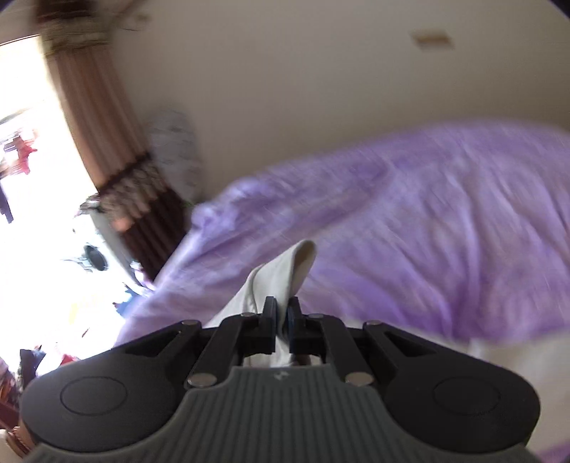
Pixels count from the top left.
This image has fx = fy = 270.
### How far away does the bedspread at pixel (428, 221) sit from the point where this was shot?
1.8 feet

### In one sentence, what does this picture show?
It shows a dark gripper with white fabric at its fingertips, in front of a purple patterned cover in a room with a pale wall and a curtain.

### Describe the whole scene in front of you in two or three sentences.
A dark two-fingered gripper reaches in from the bottom of the view, with a bunched-up piece of white cloth at its fingertips. Beyond it is a blurry purple, patterned cover, with more pale fabric lying at the lower right. A plain light wall is behind, with a brownish curtain beside a bright area on the left.

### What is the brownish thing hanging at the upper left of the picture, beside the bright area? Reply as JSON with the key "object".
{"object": "curtain"}

